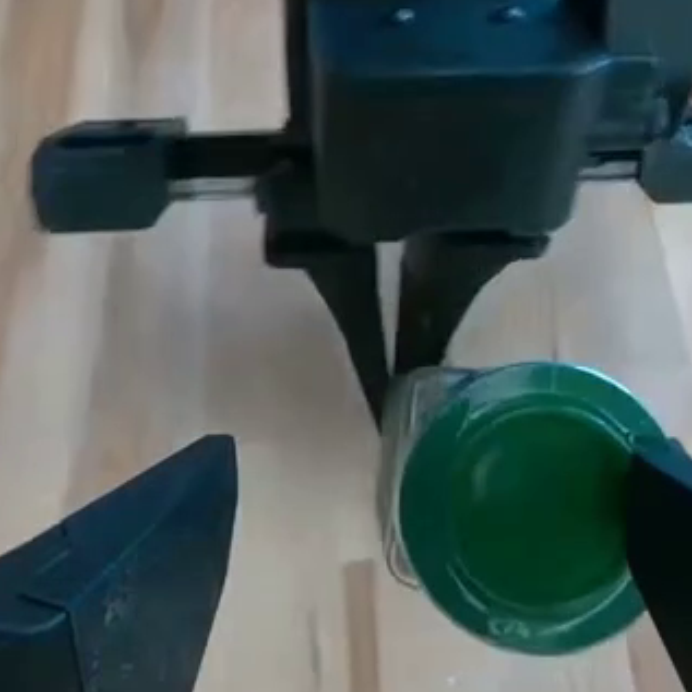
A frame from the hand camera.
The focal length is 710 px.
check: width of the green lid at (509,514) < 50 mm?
yes
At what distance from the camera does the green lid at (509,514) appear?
The green lid at (509,514) is at a depth of 100 mm.
